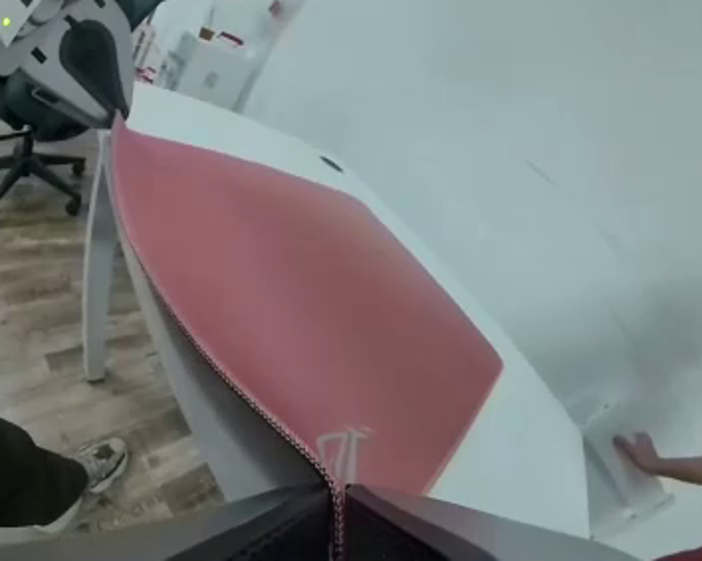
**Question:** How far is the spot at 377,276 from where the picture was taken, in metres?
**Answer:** 0.341

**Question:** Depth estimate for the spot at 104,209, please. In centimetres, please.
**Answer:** 44.1

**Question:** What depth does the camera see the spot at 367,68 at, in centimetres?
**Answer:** 87.8

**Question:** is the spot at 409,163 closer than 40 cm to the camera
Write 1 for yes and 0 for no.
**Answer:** 0

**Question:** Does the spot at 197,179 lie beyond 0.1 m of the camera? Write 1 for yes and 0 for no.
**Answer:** 1

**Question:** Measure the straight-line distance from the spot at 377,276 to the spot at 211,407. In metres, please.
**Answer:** 0.246

